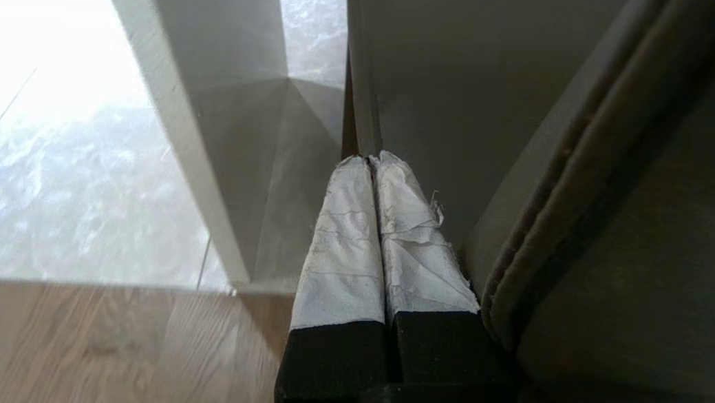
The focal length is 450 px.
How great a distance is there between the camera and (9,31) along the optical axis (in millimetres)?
1293

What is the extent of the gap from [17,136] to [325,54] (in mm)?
819

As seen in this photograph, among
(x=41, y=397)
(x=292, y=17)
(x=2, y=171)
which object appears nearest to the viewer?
(x=41, y=397)

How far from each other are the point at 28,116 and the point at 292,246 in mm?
791

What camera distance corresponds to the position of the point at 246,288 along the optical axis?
849mm

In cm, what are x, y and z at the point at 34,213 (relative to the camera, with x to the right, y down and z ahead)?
(-69.5, 2.5, 92.1)

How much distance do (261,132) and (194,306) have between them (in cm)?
35.7

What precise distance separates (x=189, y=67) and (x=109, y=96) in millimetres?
805

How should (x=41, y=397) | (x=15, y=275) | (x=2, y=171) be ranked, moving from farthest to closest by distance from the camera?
1. (x=2, y=171)
2. (x=15, y=275)
3. (x=41, y=397)

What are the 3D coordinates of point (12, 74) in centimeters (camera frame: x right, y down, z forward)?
(-96.0, -35.5, 117.9)

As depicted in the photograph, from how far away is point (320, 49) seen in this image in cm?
129.1

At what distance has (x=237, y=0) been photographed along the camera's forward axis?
0.670 meters

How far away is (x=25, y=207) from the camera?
930mm

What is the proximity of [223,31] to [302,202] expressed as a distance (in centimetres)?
44.4

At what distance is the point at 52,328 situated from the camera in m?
0.783

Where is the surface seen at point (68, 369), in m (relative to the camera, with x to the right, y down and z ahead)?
(-0.498, 0.290, 0.744)

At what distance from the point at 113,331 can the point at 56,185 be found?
39.9 centimetres

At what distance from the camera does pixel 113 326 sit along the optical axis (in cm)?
79.2

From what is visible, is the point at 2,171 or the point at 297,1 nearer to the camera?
the point at 2,171

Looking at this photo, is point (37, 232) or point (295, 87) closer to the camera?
point (37, 232)

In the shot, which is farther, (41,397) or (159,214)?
(159,214)

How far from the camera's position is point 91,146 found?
3.395ft

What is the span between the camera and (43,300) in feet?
2.664
